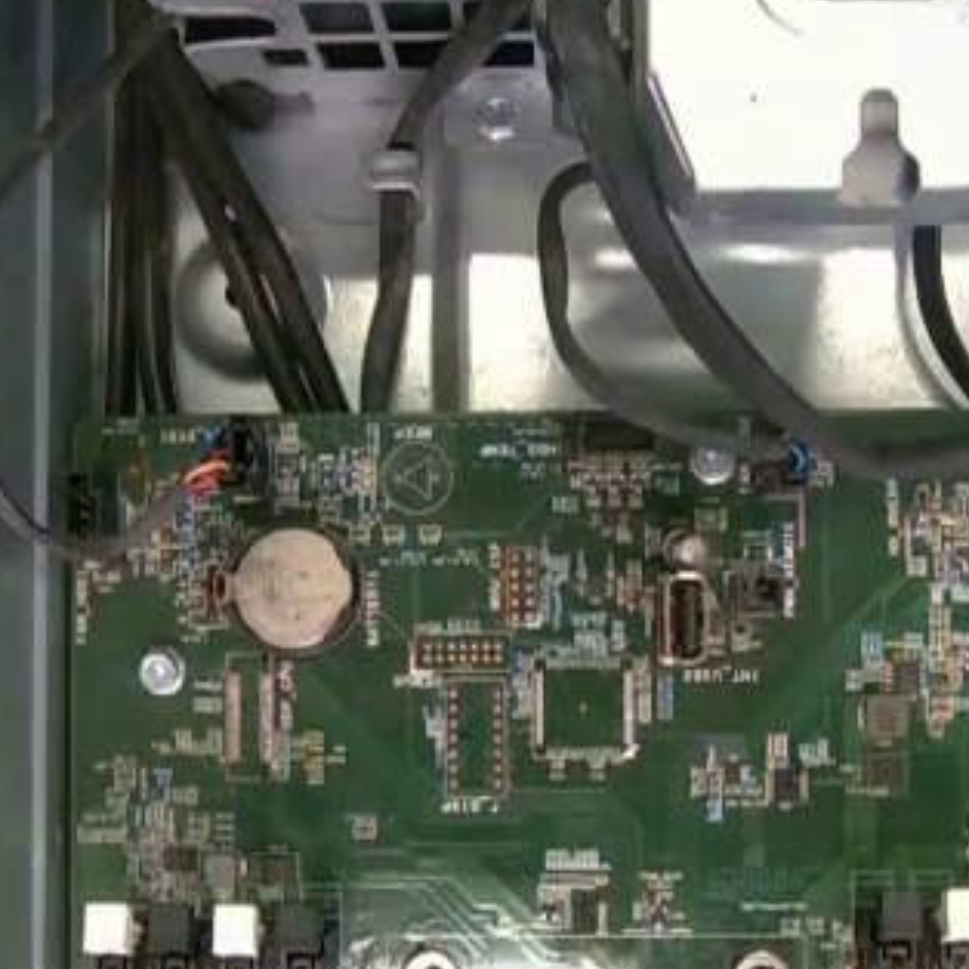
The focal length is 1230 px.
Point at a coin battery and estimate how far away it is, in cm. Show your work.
Location: (291, 581)
Edges: (256, 537), (334, 641)
Apparent size = sqrt((334 - 256)^2 + (641 - 537)^2) = 130 px
Actual size ≈ 2.2 cm
Distance from the camera = focal length * actual size / apparent size = 1230 * 2.2 / 130 = 20.8 cm
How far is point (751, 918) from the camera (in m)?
0.207
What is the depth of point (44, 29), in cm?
20.5
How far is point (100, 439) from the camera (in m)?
0.211
